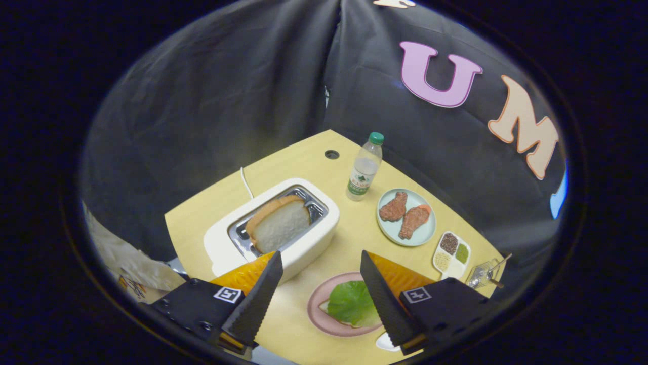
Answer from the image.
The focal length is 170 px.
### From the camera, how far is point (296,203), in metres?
Its depth is about 0.215 metres.

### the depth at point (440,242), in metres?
Maybe 0.378 metres.

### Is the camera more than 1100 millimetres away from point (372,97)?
No.

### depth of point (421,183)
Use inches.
It's roughly 24.7 inches from the lens.

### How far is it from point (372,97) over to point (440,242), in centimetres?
Somewhere around 63.7 centimetres.

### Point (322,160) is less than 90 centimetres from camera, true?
Yes.

